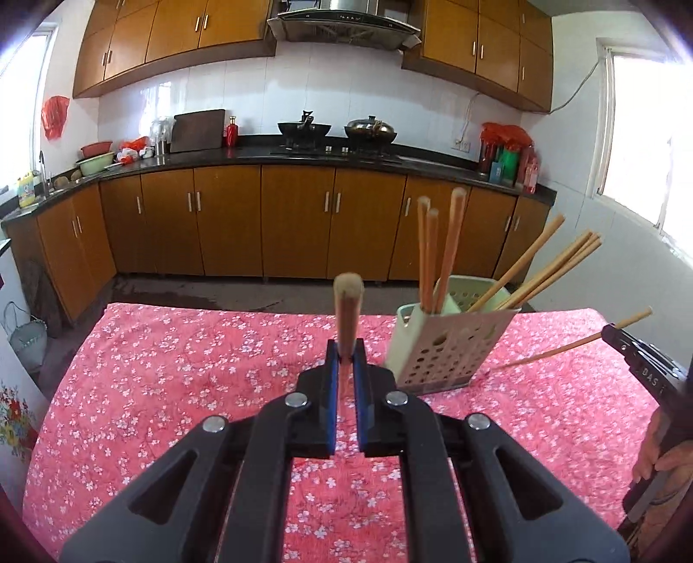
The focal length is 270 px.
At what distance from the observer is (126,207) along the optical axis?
1157 mm

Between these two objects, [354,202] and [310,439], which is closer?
[310,439]

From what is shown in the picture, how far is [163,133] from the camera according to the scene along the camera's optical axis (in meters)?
1.331

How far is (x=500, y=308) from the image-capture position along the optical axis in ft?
0.839

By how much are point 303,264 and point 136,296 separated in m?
1.121

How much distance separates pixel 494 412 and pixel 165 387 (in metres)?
0.426

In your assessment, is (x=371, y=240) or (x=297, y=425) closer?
(x=297, y=425)

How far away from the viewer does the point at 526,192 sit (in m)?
1.404

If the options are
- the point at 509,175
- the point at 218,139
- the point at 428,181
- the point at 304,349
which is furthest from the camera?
the point at 509,175

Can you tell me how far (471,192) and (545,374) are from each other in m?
1.286

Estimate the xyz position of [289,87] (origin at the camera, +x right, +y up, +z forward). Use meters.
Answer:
(-0.371, 1.308, 1.408)

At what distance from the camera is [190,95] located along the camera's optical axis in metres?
1.311

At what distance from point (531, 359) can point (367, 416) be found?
43.9cm

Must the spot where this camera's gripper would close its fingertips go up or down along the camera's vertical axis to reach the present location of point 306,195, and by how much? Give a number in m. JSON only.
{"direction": "up", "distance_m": 0.481}

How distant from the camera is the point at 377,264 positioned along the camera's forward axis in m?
1.576

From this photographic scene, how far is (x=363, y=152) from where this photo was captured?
1.422 m

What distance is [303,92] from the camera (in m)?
1.440

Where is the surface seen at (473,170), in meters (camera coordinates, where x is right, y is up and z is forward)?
(1.023, 0.889, 1.807)

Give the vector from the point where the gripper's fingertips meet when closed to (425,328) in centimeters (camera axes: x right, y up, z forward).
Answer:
(7.4, -0.8, 10.4)

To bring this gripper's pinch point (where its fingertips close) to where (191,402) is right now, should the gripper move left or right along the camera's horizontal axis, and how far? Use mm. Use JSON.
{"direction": "left", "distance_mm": 181}

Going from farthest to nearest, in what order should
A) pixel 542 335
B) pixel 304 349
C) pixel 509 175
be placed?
1. pixel 509 175
2. pixel 542 335
3. pixel 304 349

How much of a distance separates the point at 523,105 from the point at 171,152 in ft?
8.696

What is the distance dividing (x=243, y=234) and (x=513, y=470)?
1.490m

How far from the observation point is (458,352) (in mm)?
272

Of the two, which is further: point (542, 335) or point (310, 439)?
point (542, 335)

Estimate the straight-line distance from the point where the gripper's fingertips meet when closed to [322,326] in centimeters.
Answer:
27.1

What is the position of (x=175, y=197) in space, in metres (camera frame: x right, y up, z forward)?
(-0.930, 0.466, 1.191)
